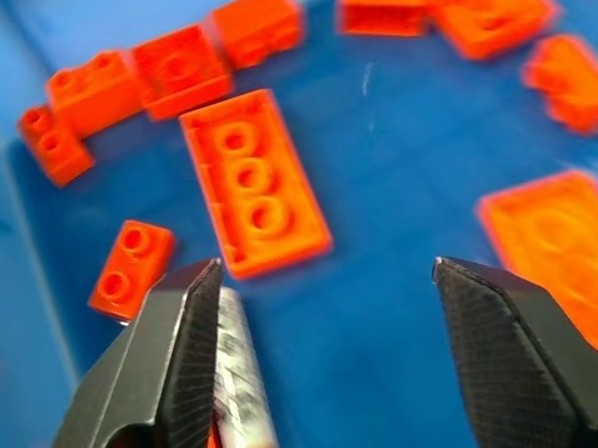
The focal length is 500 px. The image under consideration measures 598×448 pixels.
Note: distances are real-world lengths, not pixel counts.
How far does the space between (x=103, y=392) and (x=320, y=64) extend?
0.540ft

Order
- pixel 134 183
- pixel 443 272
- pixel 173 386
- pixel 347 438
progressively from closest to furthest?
1. pixel 173 386
2. pixel 443 272
3. pixel 347 438
4. pixel 134 183

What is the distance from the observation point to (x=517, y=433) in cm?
7.2

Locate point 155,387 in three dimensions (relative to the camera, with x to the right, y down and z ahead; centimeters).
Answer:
(-1.9, 2.1, 6.2)

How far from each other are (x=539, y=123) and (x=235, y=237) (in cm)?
11.4

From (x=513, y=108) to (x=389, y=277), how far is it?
0.262ft

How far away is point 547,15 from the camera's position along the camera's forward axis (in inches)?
7.55

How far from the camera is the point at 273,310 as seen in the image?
15.8 cm

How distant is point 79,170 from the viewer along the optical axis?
18.1 cm

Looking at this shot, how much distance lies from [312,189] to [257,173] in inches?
0.80

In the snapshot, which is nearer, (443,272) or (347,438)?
(443,272)

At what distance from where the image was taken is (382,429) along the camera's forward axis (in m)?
0.141

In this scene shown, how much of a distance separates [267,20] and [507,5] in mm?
90

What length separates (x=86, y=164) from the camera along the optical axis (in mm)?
181

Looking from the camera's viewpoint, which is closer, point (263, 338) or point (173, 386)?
point (173, 386)

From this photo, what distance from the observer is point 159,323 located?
0.232ft

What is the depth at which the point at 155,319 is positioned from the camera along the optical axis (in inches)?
2.81

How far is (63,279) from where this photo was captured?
0.164 meters

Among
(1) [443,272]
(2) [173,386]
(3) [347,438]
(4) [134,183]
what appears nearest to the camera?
(2) [173,386]

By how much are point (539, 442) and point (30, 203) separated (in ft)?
0.573

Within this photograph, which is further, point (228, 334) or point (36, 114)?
point (36, 114)

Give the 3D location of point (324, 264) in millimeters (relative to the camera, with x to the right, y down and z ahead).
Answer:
(8, 13, 164)

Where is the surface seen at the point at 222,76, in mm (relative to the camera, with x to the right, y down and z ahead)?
(-29, -54, 183)
